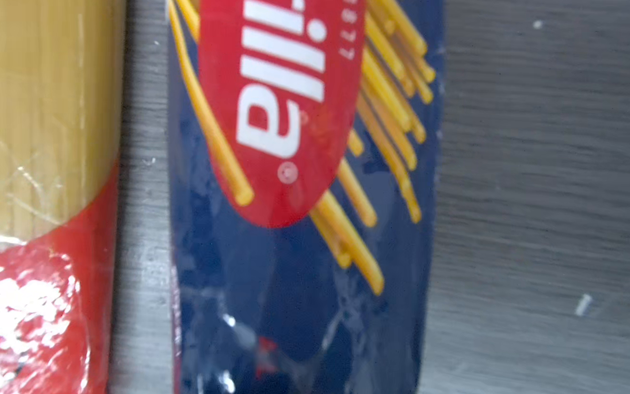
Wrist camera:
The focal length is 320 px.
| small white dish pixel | not in frame |
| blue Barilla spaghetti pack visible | Y |
